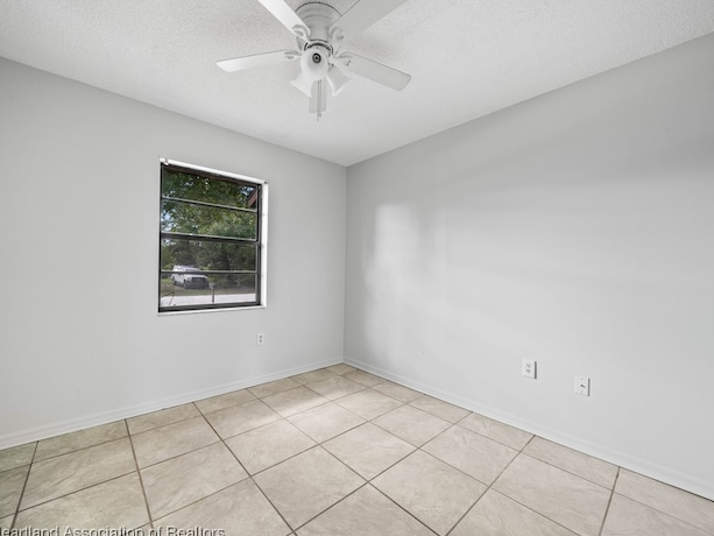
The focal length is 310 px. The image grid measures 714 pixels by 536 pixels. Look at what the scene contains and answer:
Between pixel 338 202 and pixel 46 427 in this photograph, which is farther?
pixel 338 202

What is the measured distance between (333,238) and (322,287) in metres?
0.60

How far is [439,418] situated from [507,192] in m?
1.84

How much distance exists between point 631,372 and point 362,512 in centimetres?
174

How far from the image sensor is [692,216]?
5.51ft

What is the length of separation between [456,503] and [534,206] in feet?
6.37

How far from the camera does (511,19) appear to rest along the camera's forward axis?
1.59 meters

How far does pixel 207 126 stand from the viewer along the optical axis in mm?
2766

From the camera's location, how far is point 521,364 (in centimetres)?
232

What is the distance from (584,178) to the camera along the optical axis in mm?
2039

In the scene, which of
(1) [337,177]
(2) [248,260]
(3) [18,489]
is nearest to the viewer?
(3) [18,489]

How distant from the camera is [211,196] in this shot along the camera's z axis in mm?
2897

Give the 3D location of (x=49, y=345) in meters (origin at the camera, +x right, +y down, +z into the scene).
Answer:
(-2.05, 0.52, 2.10)

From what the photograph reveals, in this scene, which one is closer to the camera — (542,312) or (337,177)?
(542,312)

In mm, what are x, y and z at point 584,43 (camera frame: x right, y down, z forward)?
(1275, -1258, 1744)

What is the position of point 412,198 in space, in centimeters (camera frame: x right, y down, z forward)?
(56, -69, 310)

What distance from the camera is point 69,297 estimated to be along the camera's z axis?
2161 millimetres

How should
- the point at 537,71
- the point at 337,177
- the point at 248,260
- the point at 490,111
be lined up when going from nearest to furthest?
1. the point at 537,71
2. the point at 490,111
3. the point at 248,260
4. the point at 337,177

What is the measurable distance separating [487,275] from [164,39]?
263 centimetres

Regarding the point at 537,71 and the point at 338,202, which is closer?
the point at 537,71

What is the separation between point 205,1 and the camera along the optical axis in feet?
4.97

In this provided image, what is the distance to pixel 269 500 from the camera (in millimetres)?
1569

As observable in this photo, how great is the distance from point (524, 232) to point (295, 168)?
2336 mm
